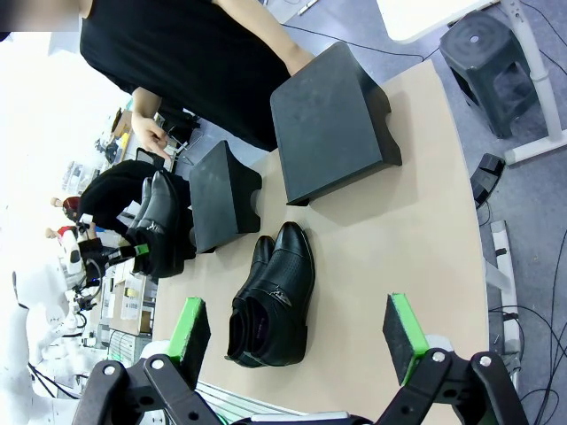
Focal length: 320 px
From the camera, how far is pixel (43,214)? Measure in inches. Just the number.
146
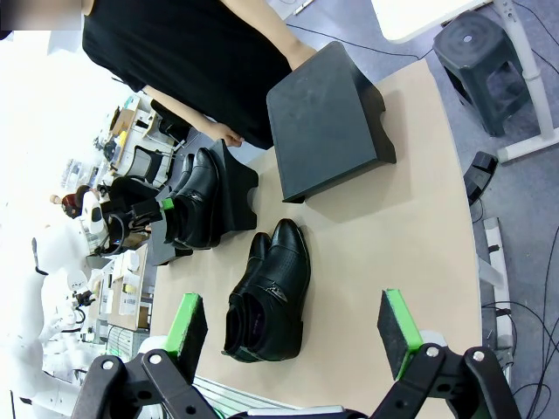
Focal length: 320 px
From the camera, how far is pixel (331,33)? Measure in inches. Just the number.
87
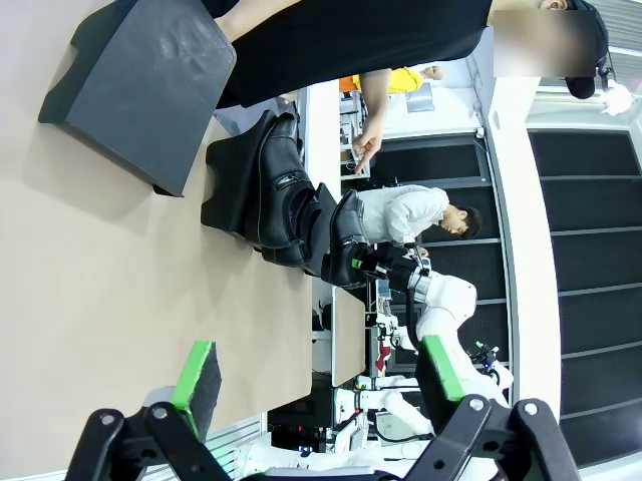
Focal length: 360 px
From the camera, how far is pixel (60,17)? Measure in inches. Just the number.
11
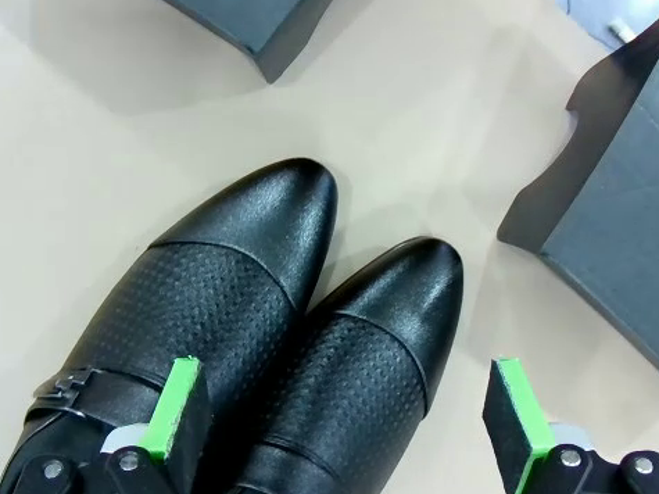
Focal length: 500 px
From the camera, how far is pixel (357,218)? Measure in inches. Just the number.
11
